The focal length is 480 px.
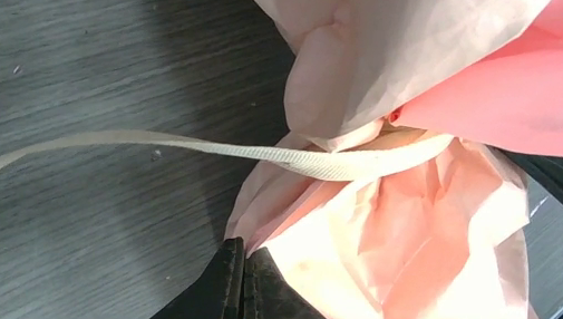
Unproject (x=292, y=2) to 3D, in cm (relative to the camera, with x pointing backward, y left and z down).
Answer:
(-13.2, -0.3, -4.2)

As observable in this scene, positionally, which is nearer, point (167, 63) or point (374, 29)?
point (374, 29)

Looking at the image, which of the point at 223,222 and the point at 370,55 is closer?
the point at 370,55

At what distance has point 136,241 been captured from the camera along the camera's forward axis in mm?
179

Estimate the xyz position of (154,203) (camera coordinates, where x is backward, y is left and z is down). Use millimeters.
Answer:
(-179, 48, 17)

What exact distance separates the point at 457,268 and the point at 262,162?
7.5cm

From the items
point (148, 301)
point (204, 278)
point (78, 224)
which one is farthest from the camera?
point (148, 301)

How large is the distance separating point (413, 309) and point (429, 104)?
7.8 centimetres

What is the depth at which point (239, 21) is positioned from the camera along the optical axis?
0.602ft

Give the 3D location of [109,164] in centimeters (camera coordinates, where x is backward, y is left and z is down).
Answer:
(-16.5, 6.0, 0.2)

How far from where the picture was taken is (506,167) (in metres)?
0.16

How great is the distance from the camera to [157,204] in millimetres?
180

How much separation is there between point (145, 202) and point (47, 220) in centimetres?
3.5

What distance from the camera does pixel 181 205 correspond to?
0.614ft

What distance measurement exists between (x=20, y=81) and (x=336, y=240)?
0.378 ft

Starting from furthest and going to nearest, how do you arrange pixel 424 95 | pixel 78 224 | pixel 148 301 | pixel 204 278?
pixel 148 301, pixel 78 224, pixel 424 95, pixel 204 278

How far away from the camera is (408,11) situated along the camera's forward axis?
11.1cm

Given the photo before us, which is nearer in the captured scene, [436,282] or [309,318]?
[309,318]

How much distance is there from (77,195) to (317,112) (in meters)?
0.09

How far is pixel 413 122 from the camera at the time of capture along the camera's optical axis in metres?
0.14

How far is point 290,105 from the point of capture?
0.14 m

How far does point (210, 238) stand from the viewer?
200 millimetres
